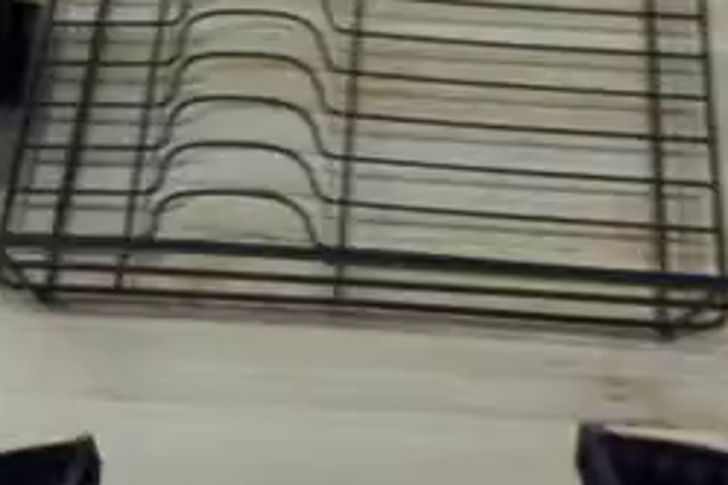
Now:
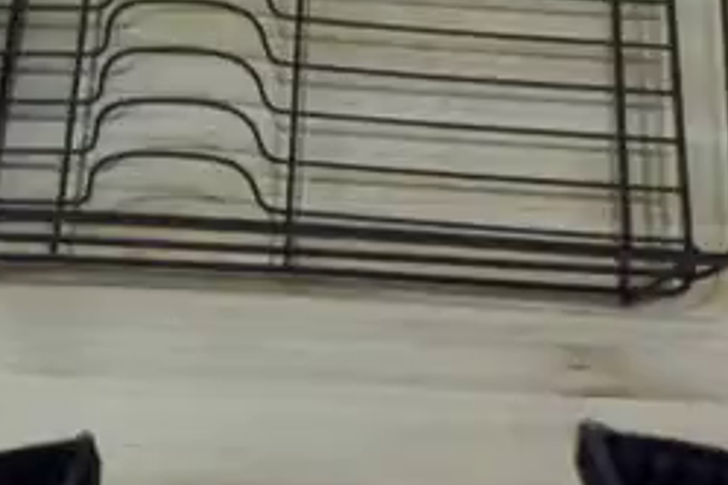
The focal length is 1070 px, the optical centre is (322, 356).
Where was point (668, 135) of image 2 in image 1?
[703, 180]
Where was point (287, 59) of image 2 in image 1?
[341, 109]
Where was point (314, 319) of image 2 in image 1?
[363, 350]
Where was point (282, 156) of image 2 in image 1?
[334, 197]
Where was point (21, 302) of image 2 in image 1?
[88, 331]
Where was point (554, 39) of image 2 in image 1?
[595, 91]
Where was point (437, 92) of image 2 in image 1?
[481, 140]
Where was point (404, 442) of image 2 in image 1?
[449, 467]
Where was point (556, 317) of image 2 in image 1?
[596, 350]
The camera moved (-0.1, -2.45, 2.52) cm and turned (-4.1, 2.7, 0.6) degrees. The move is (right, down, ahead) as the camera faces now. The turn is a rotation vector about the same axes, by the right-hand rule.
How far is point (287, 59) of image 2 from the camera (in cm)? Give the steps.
Same point in image 1: (341, 109)
Lens distortion: small
Corrected for the turn = (341, 109) rotated by (4.1, -2.7, -0.6) degrees = (287, 27)
Shift in y = 27 − 59 = -32 px
Pixels from centre = 27 − 356 = -329 px
Depth = (focal length × move down − pixels from centre × move ahead) ÷ shift = (1070 × (-2.45) − (-329) × 2.52) ÷ (-32) = (-2621.5 − (-829.08)) ÷ (-32) = -1792.42 ÷ (-32) = 56.0 cm
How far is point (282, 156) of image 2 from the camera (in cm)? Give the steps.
Same point in image 1: (334, 197)
Lens distortion: small
Corrected for the turn = (334, 197) rotated by (4.1, -2.7, -0.6) degrees = (281, 118)
Shift in y = 118 − 156 = -38 px
Pixels from centre = 118 − 356 = -238 px
Depth = (focal length × move down − pixels from centre × move ahead) ÷ shift = (1070 × (-2.45) − (-238) × 2.52) ÷ (-38) = (-2621.5 − (-599.76)) ÷ (-38) = -2021.74 ÷ (-38) = 53.2 cm
